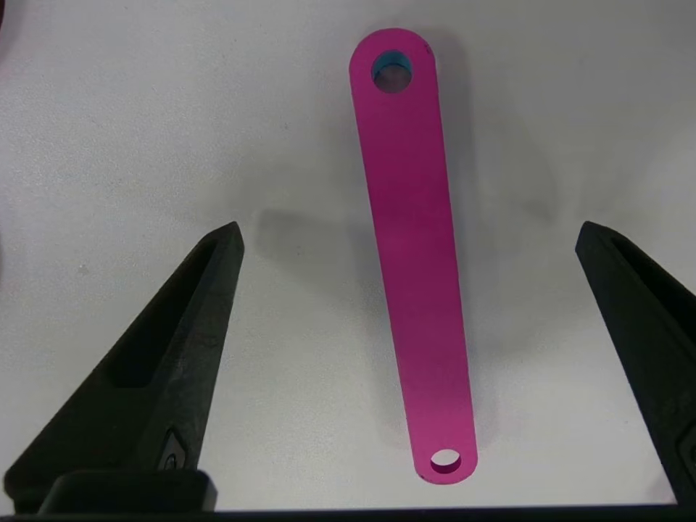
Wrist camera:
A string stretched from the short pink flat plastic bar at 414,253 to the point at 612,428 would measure 9.7 centimetres.
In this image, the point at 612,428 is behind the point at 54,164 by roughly 2.1 centimetres.
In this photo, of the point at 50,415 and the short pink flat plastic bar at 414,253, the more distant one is the point at 50,415.
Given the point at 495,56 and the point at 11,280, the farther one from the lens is the point at 11,280.
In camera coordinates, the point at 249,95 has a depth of 12.1 centimetres.
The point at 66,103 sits 12.4 centimetres from the camera.
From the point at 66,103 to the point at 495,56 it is 11.0 centimetres.
